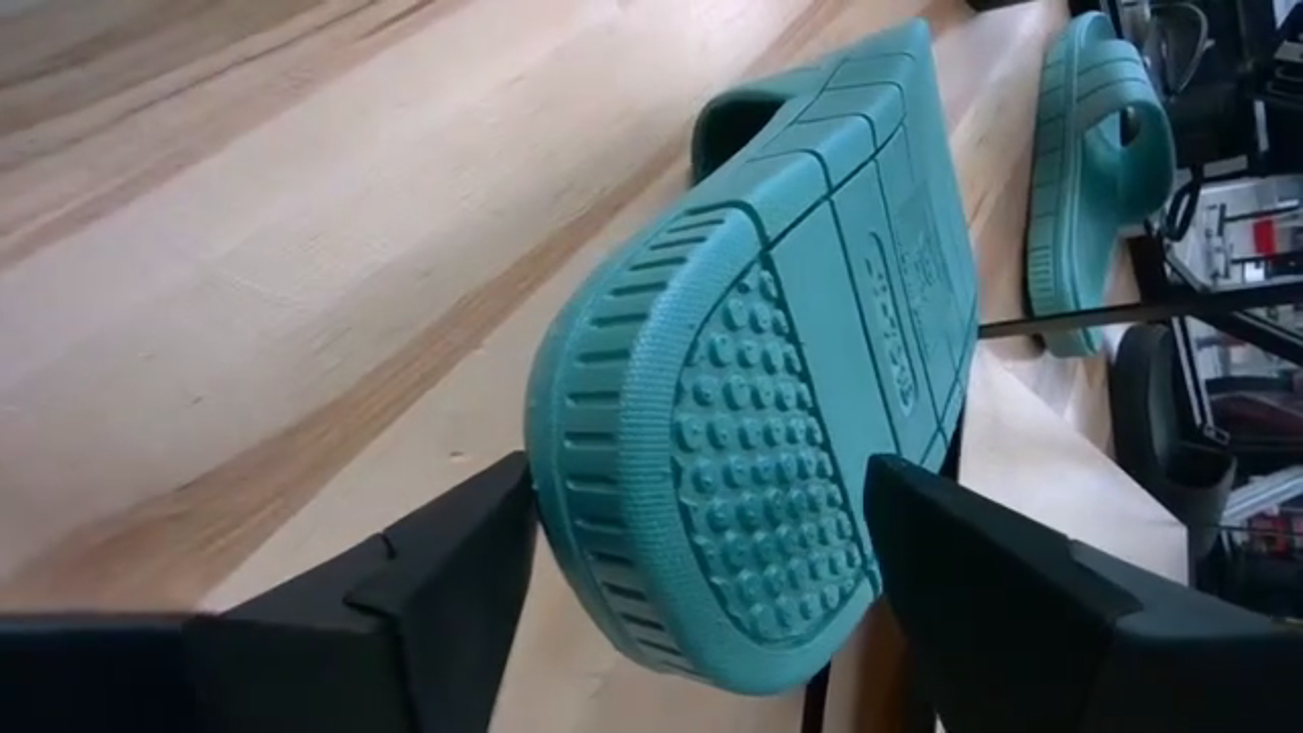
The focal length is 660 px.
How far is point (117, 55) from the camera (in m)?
0.11
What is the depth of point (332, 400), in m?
0.13
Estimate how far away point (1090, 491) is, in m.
0.34
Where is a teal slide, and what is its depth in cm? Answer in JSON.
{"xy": [1102, 176], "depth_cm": 43.1}
